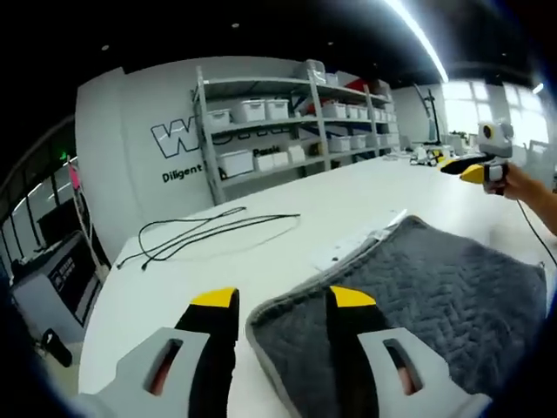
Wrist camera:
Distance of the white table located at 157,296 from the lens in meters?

0.24 m

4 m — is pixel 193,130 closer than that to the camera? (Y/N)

Y

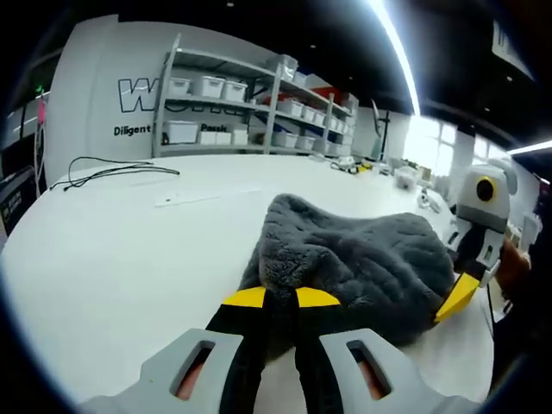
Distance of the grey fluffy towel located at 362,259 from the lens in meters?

0.12 m

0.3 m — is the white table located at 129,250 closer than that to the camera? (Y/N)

Y

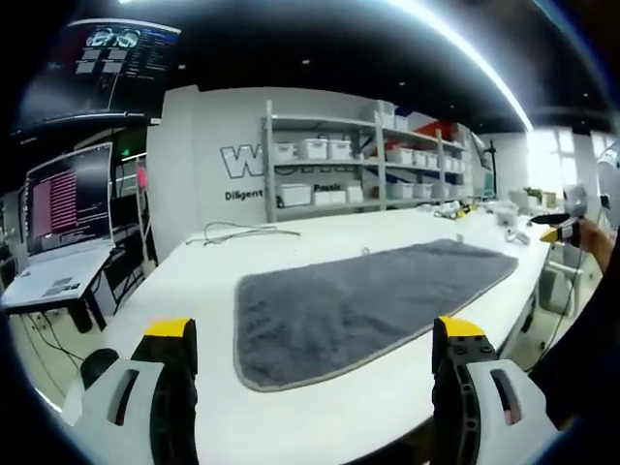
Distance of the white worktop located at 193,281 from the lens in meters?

0.45 m

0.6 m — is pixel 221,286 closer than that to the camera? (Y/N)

Y

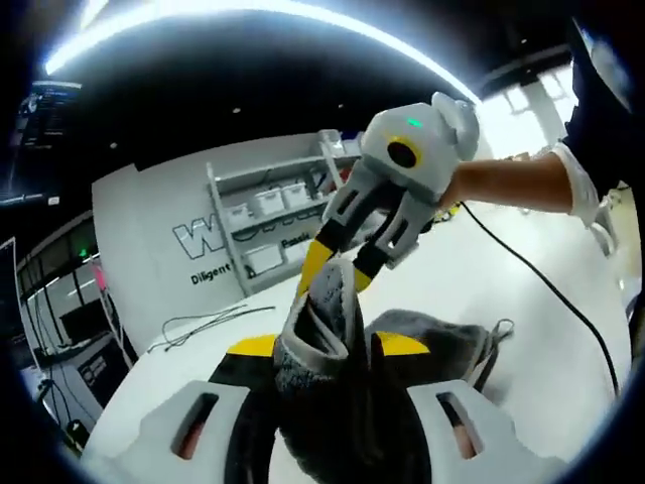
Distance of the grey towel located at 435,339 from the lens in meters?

0.20 m

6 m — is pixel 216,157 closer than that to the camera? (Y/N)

Y

